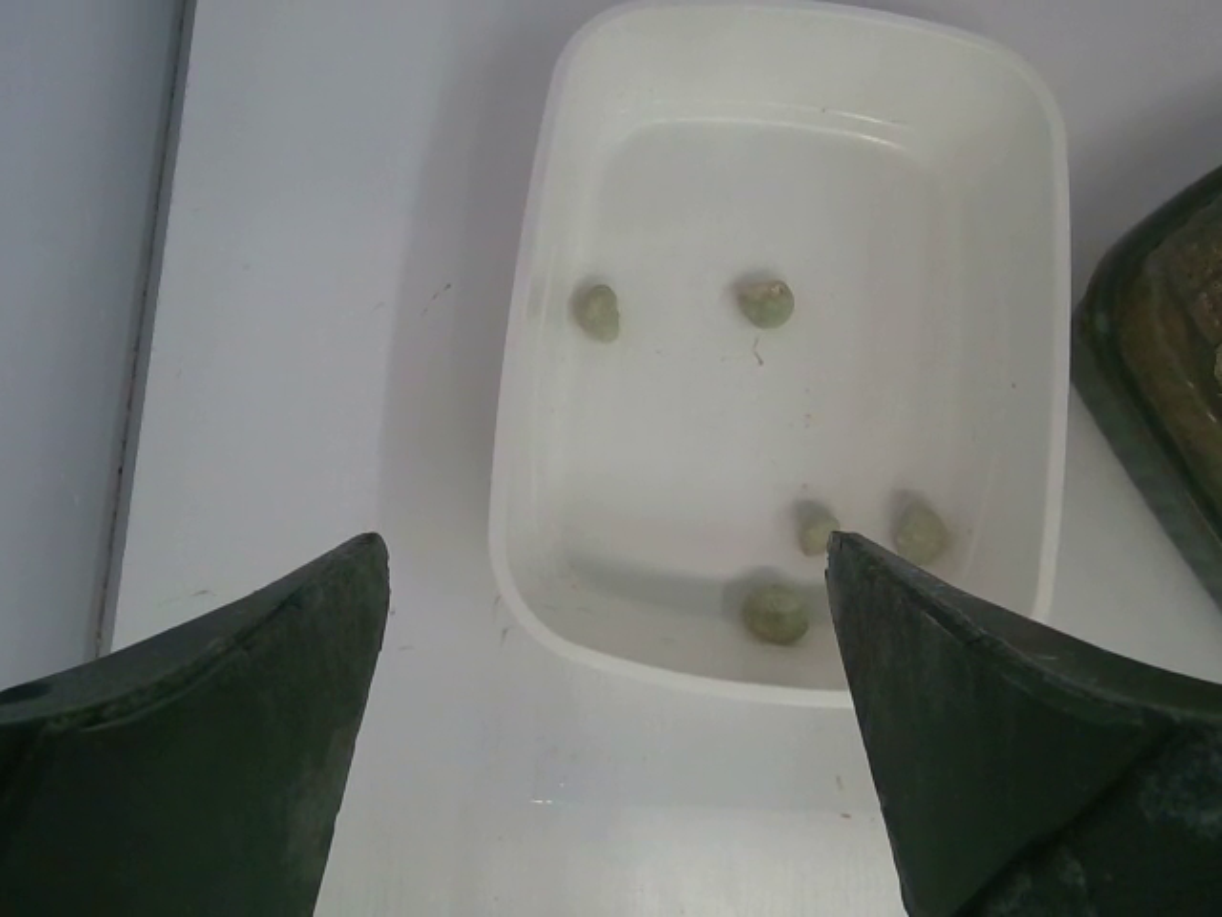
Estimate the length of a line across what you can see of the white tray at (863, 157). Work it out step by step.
True size ≈ 27.8 cm
Edges: (510, 327), (1065, 377)
Size in pixels = √((1065 − 510)² + (377 − 327)²) = 557 px
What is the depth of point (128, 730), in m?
0.07
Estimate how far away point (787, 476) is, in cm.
43.8
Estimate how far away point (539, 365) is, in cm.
43.4
